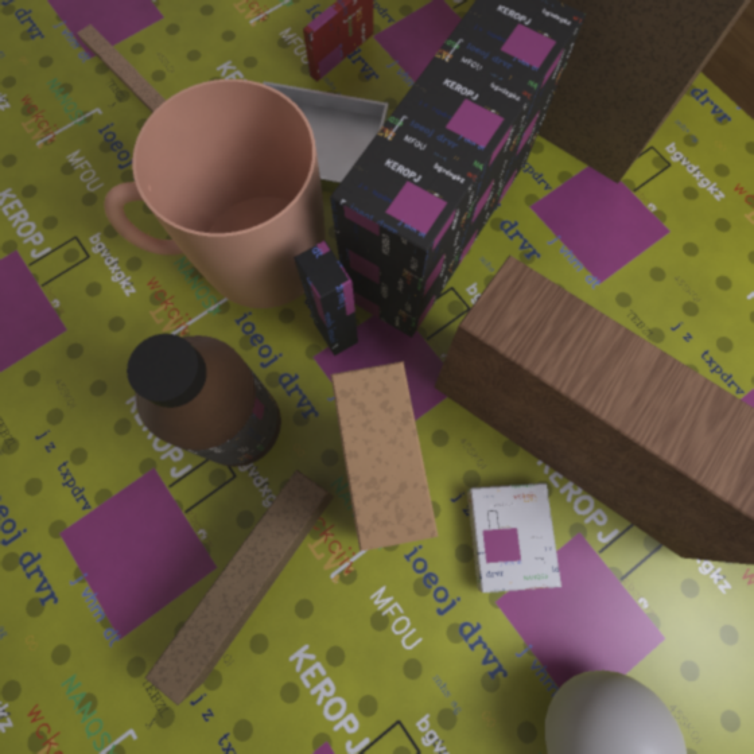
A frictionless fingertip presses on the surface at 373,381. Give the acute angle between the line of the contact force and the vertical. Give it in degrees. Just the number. 0
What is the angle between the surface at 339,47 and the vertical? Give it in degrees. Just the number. 0
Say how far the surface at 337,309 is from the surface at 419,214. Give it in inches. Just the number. 2.8
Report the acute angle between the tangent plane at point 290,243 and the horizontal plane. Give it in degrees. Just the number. 89
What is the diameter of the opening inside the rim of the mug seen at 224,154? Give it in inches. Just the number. 3.6
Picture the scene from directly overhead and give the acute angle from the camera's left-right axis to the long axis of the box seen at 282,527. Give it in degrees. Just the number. 55
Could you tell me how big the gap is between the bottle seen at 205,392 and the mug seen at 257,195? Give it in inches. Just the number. 1.9
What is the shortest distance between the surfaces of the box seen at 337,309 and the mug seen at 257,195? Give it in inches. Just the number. 0.7
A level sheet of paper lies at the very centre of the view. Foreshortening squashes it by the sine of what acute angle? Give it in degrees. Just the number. 75
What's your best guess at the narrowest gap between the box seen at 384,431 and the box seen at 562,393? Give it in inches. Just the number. 1.5
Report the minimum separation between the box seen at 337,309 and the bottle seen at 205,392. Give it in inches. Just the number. 1.9
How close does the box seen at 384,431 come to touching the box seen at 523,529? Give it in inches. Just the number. 1.4
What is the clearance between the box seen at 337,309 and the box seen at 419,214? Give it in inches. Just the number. 0.4
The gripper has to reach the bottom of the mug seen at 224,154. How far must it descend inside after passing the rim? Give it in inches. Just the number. 4.0
